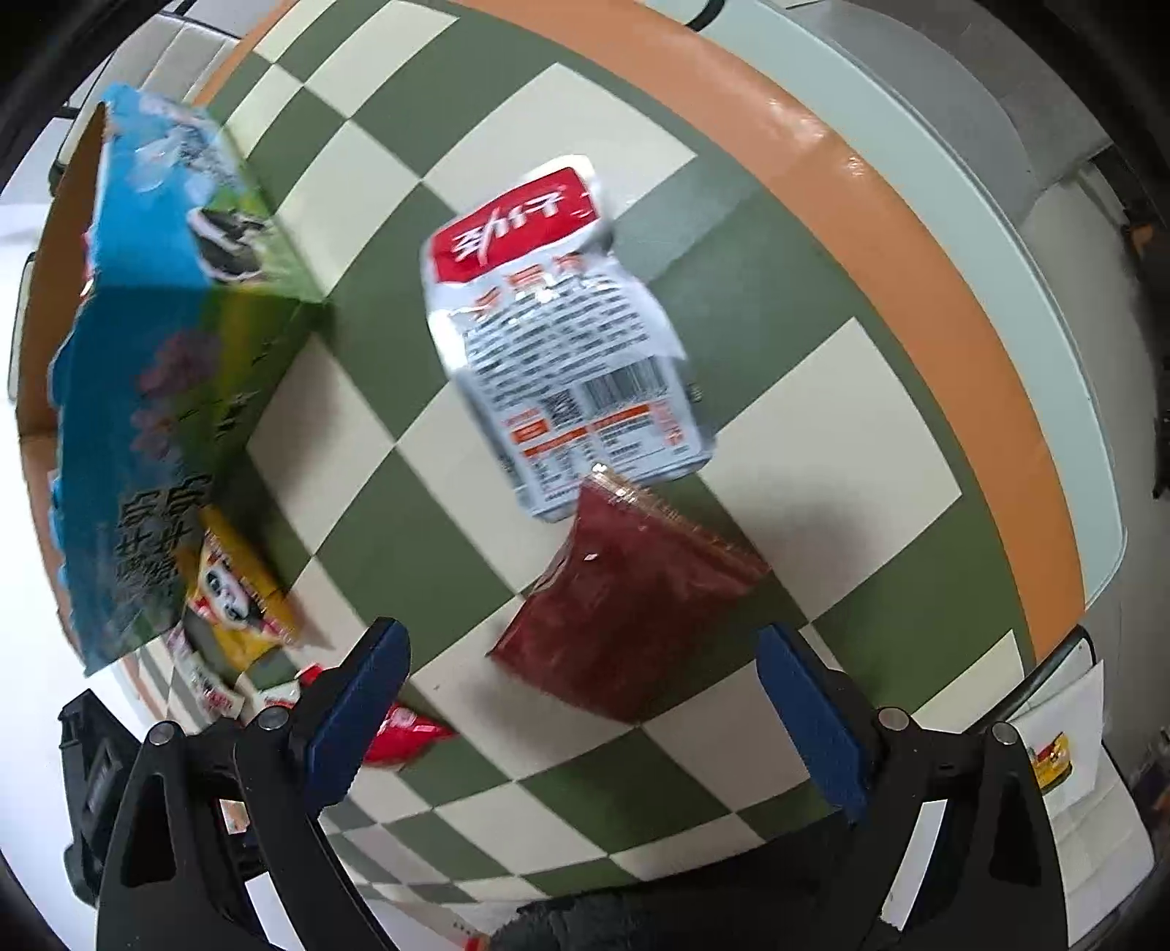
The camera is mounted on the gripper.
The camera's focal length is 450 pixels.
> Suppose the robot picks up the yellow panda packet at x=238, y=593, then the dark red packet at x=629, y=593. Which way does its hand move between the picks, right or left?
right
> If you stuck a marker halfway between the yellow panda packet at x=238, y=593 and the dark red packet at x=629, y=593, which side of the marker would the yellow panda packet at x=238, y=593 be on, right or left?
left
